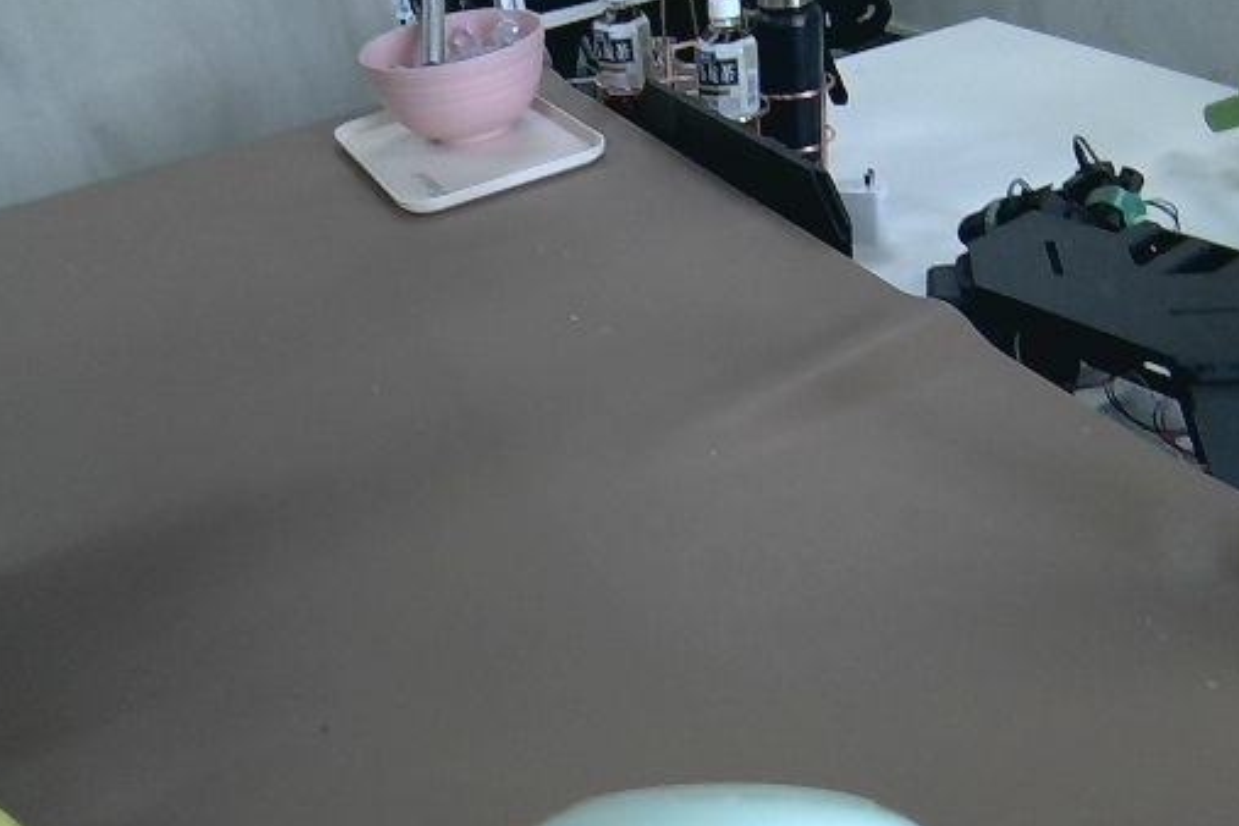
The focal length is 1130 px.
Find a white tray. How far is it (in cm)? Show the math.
Position in the image: (426, 177)
Edges: (360, 164), (601, 146)
Size in pixels = sqrt((601 - 360)^2 + (164 - 146)^2) = 242 px
True size: about 25.7 cm
Distance = focal length * true size / size in pixels = 1130 * 25.7 / 242 = 120.0 cm
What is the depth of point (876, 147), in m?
1.31
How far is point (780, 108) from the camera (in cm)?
116.4
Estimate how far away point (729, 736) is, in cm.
52.5
